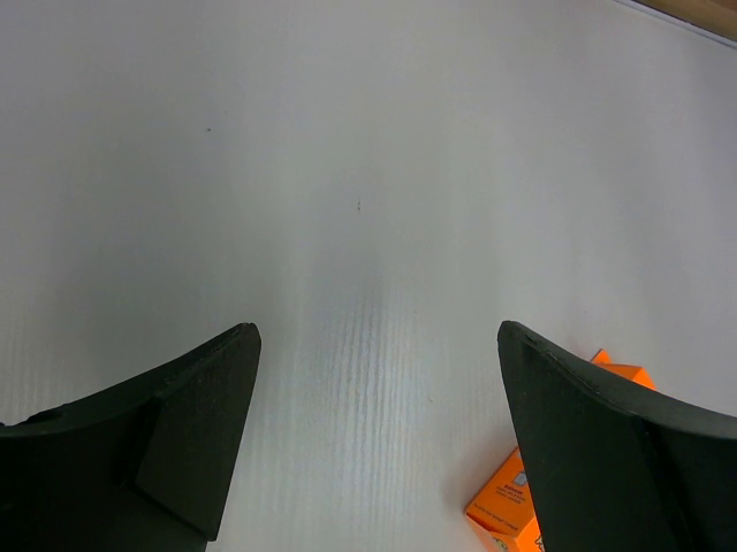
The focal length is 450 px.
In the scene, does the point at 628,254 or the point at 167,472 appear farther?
the point at 628,254

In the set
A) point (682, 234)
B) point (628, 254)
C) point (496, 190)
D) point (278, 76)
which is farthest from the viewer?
point (682, 234)

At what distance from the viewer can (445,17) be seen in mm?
287

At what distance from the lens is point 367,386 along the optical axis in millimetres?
240

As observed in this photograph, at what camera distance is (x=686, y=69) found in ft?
1.277

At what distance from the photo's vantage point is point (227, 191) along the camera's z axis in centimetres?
22.1

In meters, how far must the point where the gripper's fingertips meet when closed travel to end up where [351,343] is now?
0.092

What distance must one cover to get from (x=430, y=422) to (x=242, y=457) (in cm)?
10.2

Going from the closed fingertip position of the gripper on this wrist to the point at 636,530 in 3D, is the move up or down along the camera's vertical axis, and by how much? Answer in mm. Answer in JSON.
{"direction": "down", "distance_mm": 21}

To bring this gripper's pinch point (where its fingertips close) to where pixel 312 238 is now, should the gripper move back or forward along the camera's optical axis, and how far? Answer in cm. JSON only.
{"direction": "forward", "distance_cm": 8.7}

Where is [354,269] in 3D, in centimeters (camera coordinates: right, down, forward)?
(-1.1, -0.4, 24.4)

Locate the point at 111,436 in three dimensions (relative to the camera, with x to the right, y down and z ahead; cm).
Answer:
(-4.2, 2.5, 7.0)

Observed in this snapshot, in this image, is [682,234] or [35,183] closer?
[35,183]

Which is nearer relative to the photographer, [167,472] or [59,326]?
[167,472]

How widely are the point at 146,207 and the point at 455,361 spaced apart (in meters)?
0.182

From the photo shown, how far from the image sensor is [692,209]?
37.1cm

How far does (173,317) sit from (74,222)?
5.8cm

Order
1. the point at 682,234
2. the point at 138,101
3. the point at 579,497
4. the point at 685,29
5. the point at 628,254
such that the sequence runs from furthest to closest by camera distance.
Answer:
the point at 685,29
the point at 682,234
the point at 628,254
the point at 138,101
the point at 579,497

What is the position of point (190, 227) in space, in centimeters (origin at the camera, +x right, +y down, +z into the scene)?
(-8.7, -2.4, 21.3)

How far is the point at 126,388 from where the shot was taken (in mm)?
92

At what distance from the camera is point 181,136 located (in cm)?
21.5

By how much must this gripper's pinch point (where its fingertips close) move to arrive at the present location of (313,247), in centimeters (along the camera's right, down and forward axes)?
(-3.3, -3.4, 8.7)

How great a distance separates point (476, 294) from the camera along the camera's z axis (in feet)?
0.900

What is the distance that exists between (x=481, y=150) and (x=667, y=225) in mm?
183

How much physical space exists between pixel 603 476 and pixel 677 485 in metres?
0.021

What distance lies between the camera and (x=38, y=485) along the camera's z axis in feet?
0.187

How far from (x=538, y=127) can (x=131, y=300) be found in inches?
10.74
